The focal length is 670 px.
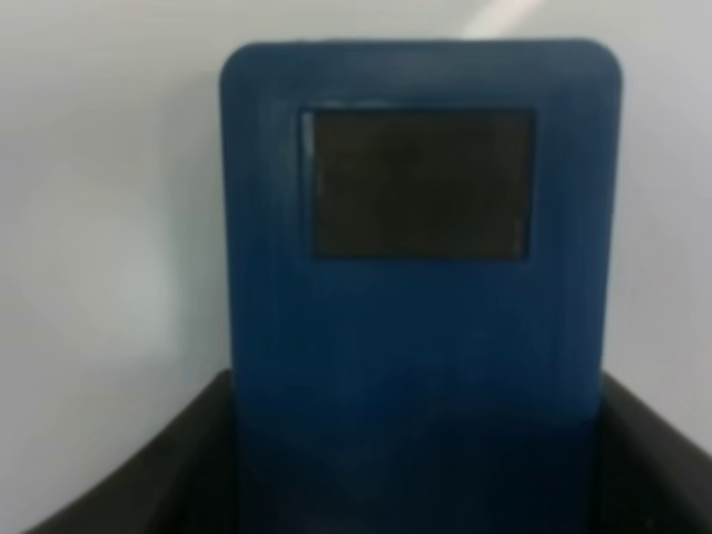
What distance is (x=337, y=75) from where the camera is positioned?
0.100m

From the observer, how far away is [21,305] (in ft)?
0.530

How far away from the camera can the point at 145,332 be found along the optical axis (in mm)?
160

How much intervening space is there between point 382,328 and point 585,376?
3.3cm

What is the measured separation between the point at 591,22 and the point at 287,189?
3.35 inches

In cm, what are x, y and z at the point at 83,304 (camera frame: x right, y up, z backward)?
(-6.6, -0.8, -16.1)

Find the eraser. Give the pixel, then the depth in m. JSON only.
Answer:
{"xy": [417, 312], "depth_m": 0.106}

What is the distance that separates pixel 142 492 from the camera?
0.093 meters

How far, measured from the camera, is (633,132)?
0.148m

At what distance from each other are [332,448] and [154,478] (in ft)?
0.092

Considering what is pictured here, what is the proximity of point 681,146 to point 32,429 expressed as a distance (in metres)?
0.164

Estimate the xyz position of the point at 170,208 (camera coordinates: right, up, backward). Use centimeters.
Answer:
(-4.4, 1.4, -15.6)

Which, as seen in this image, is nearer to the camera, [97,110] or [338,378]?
[338,378]

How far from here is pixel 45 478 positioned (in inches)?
6.56

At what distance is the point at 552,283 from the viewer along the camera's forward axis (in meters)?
0.104

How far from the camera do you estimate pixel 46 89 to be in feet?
0.507

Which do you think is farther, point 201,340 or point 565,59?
point 201,340

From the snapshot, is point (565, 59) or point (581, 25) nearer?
point (565, 59)
